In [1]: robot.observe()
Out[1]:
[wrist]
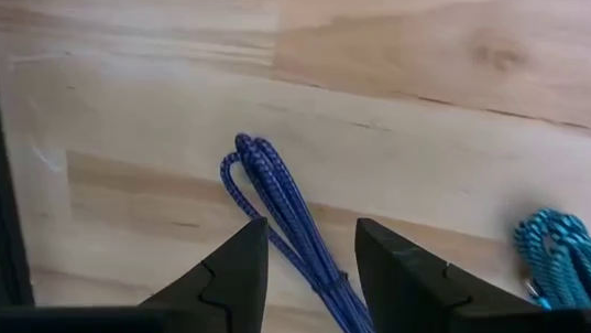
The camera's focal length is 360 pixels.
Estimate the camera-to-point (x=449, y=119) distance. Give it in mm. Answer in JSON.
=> {"result_mm": 123}
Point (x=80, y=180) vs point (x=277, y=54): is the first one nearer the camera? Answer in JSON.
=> {"result": false}
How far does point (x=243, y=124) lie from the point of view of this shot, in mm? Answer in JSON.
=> {"result_mm": 134}
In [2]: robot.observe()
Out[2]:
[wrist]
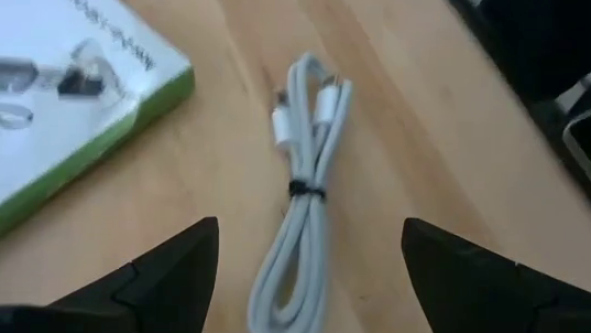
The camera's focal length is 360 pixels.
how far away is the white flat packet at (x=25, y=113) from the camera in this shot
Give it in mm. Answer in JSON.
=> {"result_mm": 112}
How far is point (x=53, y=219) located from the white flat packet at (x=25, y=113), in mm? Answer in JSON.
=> {"result_mm": 36}
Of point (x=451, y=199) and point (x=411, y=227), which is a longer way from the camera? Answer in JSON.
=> {"result": "point (x=451, y=199)"}
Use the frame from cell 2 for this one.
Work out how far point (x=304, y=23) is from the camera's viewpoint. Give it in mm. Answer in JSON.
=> {"result_mm": 182}
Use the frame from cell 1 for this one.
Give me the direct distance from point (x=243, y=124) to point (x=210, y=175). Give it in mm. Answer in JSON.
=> {"result_mm": 27}
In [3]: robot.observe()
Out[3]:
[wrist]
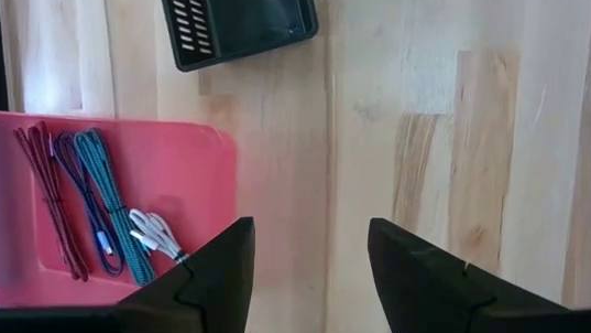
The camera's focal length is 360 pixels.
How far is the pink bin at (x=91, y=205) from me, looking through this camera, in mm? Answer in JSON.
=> {"result_mm": 351}
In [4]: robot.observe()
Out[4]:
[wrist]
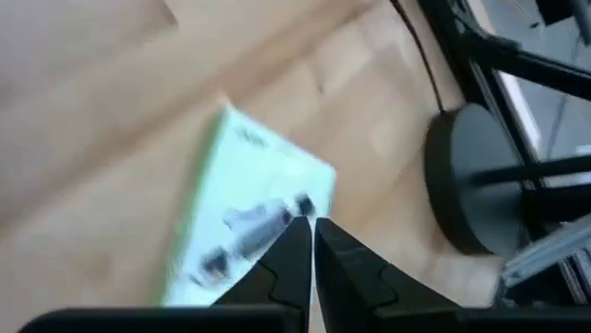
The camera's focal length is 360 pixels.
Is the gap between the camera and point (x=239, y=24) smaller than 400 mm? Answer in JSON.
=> {"result": true}
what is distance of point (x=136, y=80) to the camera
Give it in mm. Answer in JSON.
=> {"result_mm": 172}
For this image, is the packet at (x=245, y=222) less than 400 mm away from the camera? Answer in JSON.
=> {"result": true}
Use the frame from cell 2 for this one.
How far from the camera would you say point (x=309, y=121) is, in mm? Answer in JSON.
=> {"result_mm": 147}
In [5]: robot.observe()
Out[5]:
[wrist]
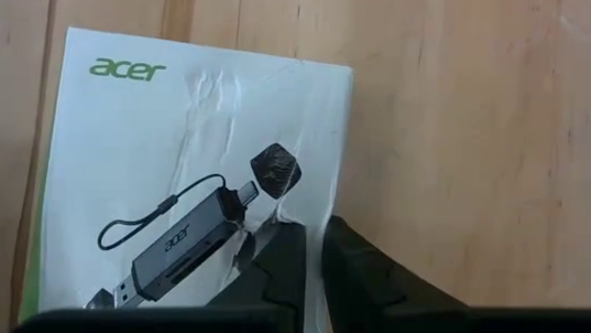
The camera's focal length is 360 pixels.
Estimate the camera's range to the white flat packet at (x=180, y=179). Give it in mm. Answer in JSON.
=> {"result_mm": 95}
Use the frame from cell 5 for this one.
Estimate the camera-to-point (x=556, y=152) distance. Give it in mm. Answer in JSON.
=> {"result_mm": 109}
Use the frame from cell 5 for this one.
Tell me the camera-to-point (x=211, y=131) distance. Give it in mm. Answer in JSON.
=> {"result_mm": 95}
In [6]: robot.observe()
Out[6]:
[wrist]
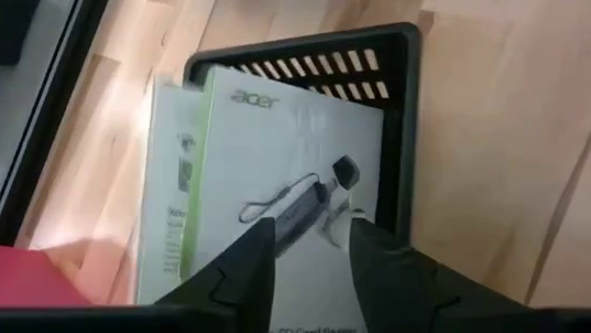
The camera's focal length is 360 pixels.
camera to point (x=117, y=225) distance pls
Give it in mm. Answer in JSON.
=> {"result_mm": 255}
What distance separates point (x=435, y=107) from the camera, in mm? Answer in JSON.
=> {"result_mm": 177}
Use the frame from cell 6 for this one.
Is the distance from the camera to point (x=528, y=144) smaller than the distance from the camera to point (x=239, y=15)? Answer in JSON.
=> {"result": true}
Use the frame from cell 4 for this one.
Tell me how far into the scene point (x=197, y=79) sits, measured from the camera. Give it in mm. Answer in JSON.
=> {"result_mm": 195}
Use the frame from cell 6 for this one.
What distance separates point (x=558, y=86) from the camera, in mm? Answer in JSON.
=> {"result_mm": 157}
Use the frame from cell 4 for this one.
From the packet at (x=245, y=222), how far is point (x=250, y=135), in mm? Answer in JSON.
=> {"result_mm": 48}
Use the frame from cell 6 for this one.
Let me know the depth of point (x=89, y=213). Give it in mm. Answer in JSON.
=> {"result_mm": 271}
